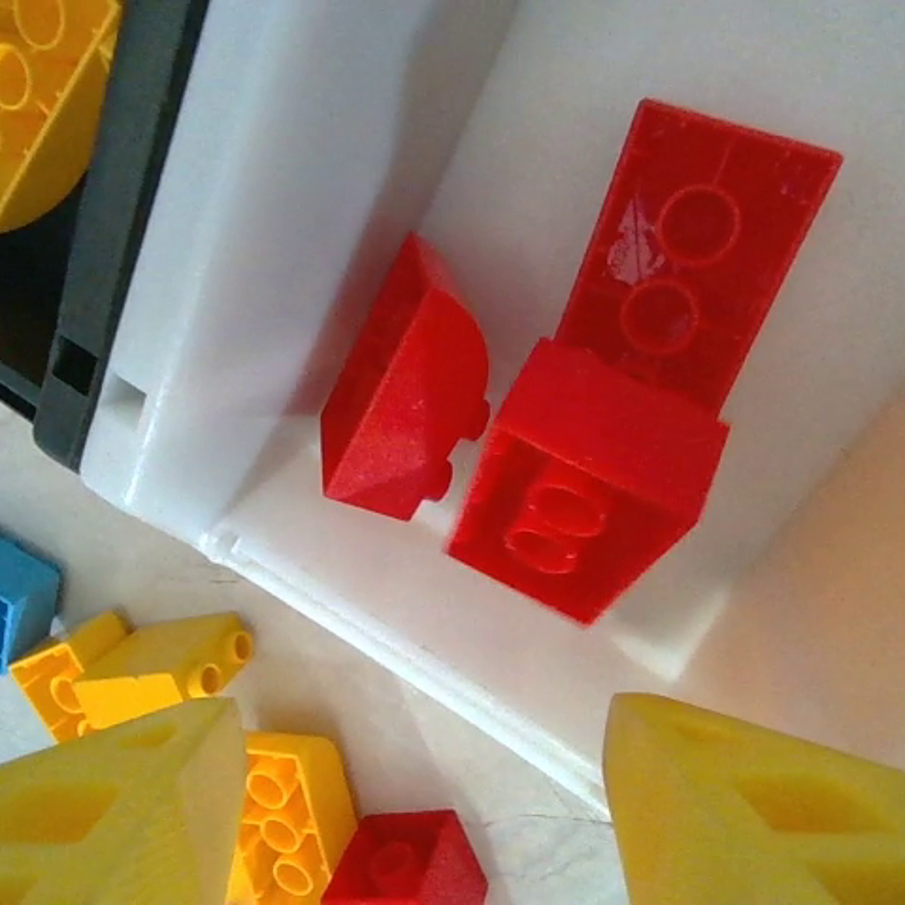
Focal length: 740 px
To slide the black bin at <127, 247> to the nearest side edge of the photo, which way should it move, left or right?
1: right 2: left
2: left
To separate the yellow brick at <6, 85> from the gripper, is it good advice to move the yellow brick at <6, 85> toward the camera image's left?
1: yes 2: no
1: yes
